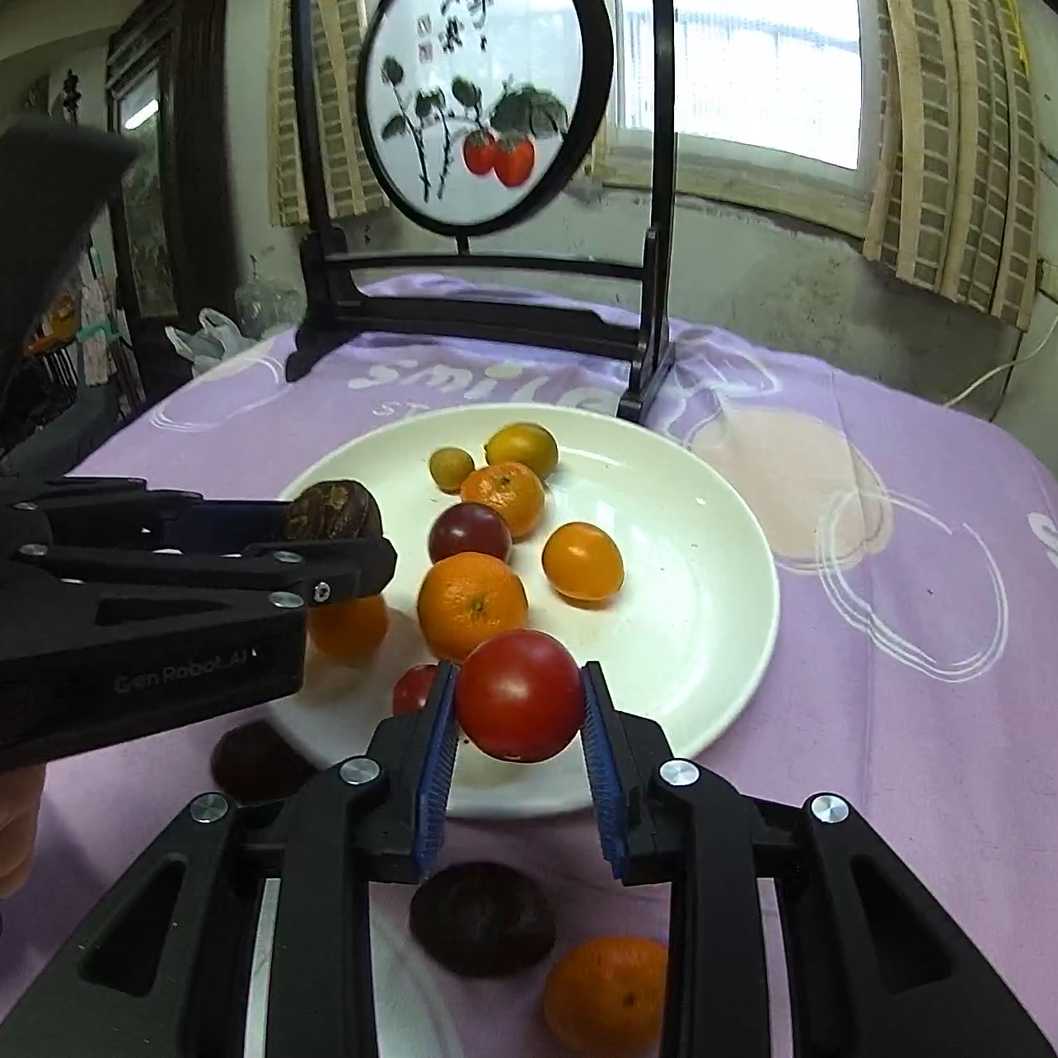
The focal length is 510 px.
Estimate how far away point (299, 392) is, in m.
0.42
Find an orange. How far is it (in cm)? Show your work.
Pixel: (473, 598)
Edge pixels: (421, 626), (516, 575)
Apparent size = √((516 - 421)² + (626 - 575)²) = 108 px
Real size ≈ 4.2 cm
Distance = focal length · real size / apparent size = 510 · 4.2 / 108 = 19.8 cm
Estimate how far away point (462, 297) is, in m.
0.43
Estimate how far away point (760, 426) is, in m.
0.34
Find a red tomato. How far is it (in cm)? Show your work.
Pixel: (518, 684)
Edge pixels: (519, 629), (519, 761)
Apparent size = 761 - 629 = 132 px
Real size ≈ 2.9 cm
Distance = focal length · real size / apparent size = 510 · 2.9 / 132 = 11.2 cm
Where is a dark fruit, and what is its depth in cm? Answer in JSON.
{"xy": [482, 918], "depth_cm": 12.8}
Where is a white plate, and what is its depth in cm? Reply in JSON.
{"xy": [683, 643], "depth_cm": 21.5}
